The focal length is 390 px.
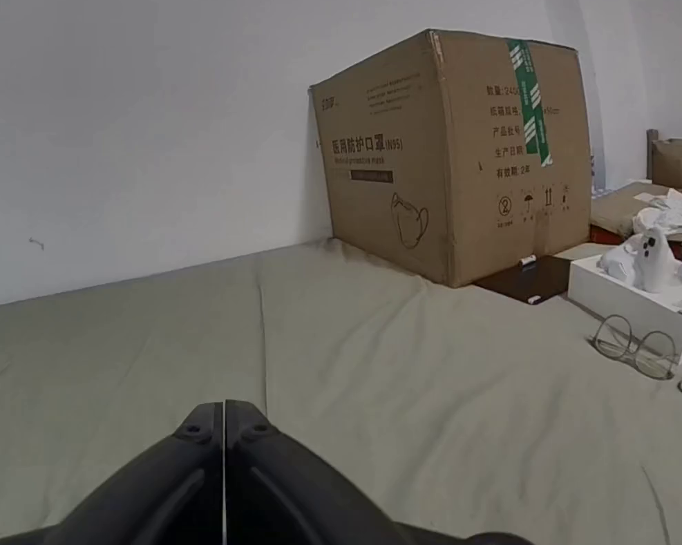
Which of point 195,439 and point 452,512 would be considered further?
point 452,512

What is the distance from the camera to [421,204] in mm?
838

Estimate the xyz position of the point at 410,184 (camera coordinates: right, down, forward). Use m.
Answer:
(0.158, -0.188, 0.856)

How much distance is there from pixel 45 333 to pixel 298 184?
856 mm

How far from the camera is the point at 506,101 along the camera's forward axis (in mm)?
749

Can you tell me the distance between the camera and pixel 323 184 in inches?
49.83

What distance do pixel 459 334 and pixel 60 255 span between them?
1.06 meters

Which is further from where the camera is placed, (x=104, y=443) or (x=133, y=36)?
(x=133, y=36)

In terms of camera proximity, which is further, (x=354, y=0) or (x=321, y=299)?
(x=354, y=0)

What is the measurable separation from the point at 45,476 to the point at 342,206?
1.04m

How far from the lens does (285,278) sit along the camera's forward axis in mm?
926

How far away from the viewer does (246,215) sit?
1.17m

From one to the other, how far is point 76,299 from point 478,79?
1102 mm

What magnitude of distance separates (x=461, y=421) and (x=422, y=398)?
0.206 ft

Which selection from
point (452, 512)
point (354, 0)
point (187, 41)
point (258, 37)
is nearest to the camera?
point (452, 512)

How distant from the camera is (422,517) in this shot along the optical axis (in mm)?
301

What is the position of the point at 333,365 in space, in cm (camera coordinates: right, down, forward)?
(-0.7, 13.0, 54.7)

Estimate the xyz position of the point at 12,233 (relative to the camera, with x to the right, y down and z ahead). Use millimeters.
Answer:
(-943, -103, 851)

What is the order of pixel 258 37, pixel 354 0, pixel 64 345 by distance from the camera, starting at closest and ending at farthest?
pixel 64 345 → pixel 258 37 → pixel 354 0

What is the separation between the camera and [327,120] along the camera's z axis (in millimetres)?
1141

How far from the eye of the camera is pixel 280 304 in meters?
0.77

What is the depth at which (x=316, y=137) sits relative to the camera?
47.83 inches

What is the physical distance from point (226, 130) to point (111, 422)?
915 mm
